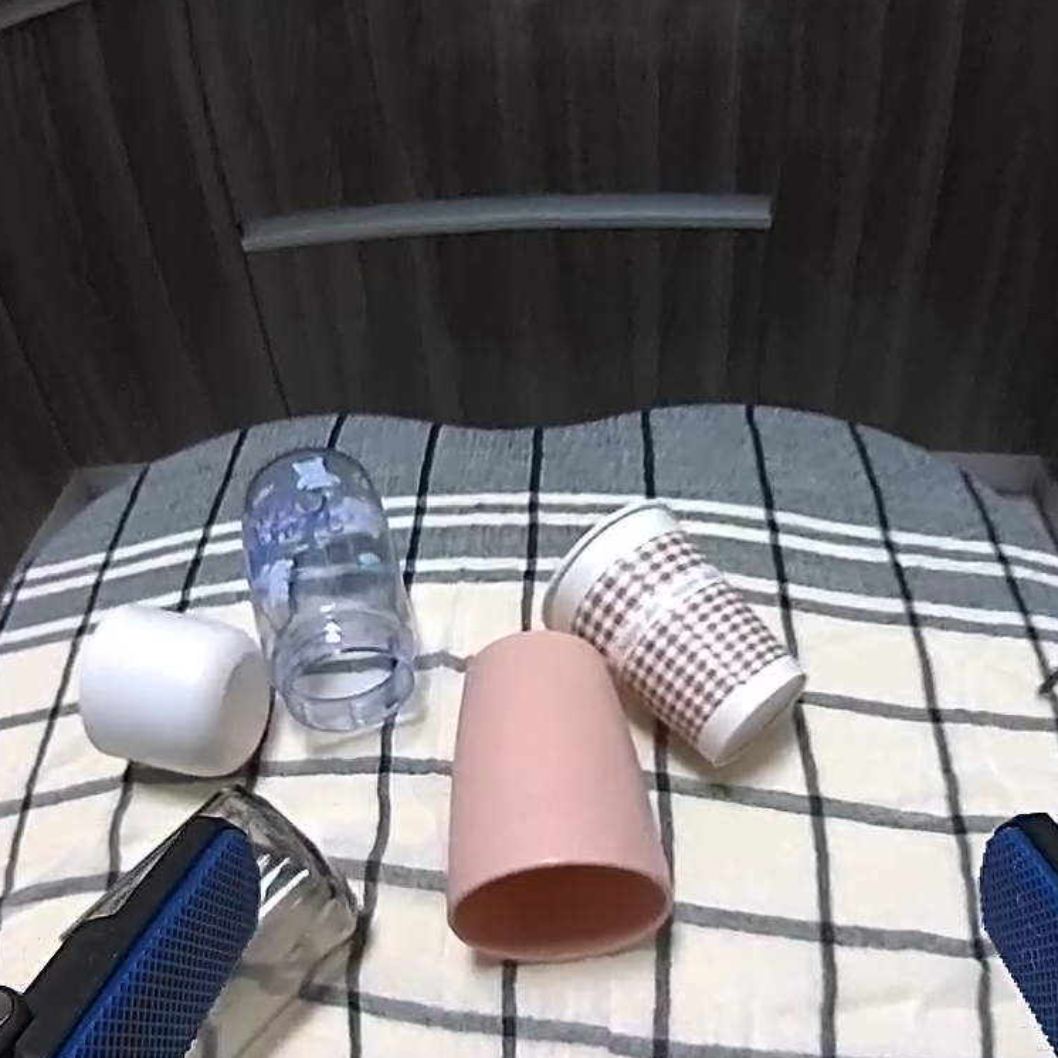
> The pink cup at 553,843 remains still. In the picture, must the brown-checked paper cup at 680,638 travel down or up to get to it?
Down.
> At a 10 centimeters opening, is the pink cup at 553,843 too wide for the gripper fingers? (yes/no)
No.
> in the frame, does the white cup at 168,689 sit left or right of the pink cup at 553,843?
Left.
